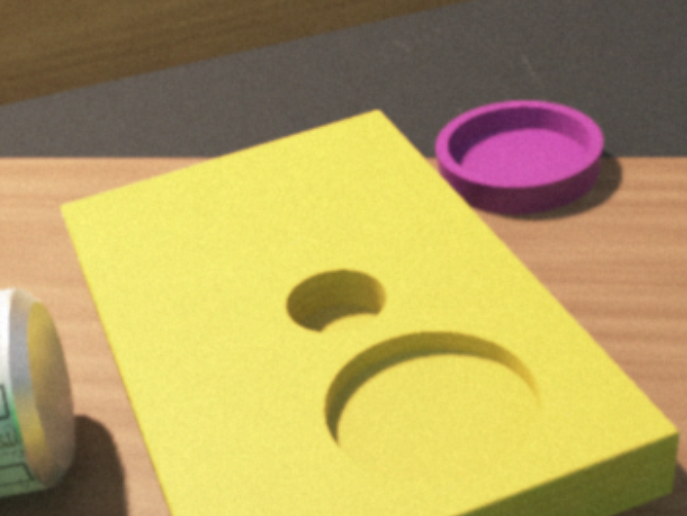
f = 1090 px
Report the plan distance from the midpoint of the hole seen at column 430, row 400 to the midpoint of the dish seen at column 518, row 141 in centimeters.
14.0
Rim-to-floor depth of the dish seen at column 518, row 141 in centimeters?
0.9
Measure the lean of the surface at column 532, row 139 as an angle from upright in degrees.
89
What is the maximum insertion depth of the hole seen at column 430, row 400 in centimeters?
0.7
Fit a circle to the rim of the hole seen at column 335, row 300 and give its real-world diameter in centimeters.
2.9
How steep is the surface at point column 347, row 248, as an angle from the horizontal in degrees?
0
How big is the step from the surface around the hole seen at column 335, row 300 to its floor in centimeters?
1.3
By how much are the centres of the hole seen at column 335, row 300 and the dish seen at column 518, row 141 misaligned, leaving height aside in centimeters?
11.1
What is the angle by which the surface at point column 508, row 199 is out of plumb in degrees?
3
